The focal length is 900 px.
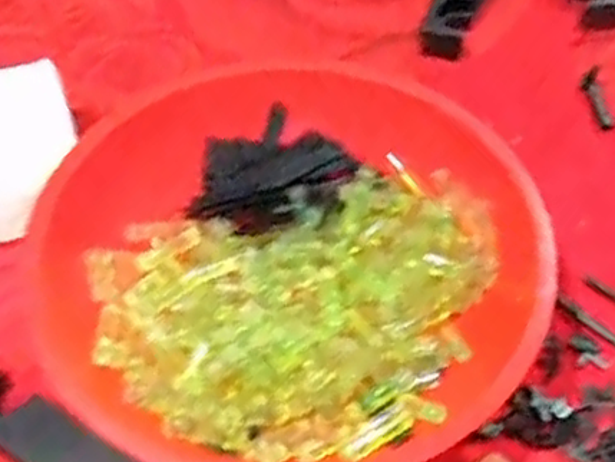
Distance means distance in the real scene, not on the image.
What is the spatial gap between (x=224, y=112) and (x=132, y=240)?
0.302 ft

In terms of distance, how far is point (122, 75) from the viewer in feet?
2.086

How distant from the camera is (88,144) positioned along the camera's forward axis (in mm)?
476

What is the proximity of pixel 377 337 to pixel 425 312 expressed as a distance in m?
0.029

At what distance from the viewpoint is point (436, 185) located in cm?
50.3

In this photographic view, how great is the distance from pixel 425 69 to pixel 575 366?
24.9 cm

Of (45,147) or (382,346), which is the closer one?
(382,346)

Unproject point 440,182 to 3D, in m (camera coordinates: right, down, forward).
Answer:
(0.075, -0.027, 0.500)

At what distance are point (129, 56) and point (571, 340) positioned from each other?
1.192 ft

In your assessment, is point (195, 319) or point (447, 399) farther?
point (195, 319)

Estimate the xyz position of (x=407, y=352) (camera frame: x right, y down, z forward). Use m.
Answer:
(0.051, 0.062, 0.453)

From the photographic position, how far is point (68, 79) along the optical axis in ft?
2.086

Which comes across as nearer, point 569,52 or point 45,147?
point 45,147

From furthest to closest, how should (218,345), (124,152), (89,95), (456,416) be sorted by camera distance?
1. (89,95)
2. (124,152)
3. (218,345)
4. (456,416)

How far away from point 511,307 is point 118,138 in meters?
0.225

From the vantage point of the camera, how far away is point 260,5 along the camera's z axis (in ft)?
2.249

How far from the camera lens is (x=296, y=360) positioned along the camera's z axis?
435 mm

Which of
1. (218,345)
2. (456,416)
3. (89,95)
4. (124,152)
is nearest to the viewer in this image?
(456,416)

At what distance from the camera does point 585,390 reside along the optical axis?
0.465 meters

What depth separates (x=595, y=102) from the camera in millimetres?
595

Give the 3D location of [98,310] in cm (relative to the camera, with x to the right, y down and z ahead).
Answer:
(-10.4, 4.0, 45.8)

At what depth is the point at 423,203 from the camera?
48.9cm

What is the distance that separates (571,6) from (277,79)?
0.847 feet
